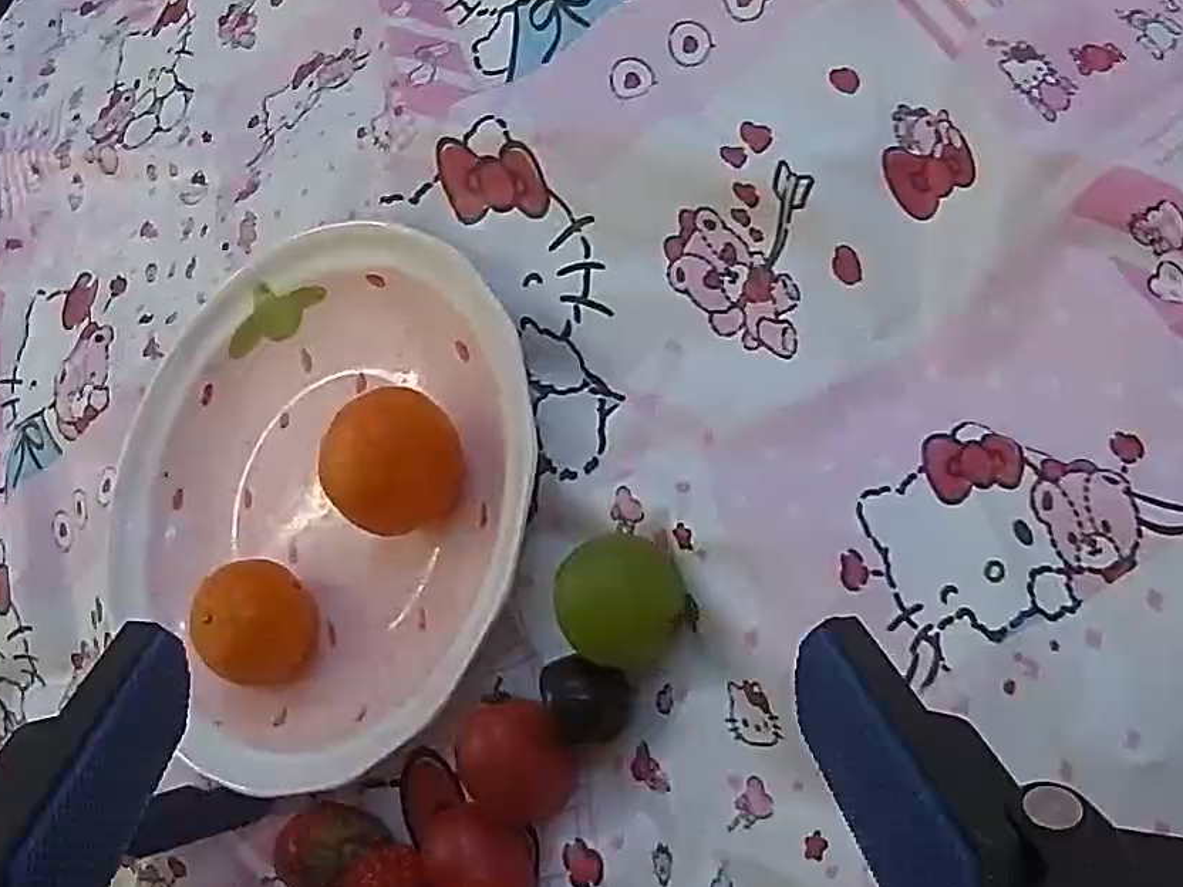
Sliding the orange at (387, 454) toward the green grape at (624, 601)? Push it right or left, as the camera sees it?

Right

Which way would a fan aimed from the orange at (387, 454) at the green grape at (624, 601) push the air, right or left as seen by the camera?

Right

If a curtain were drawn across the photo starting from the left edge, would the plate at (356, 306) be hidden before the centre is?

Yes

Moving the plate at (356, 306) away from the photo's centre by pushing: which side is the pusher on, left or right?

Right

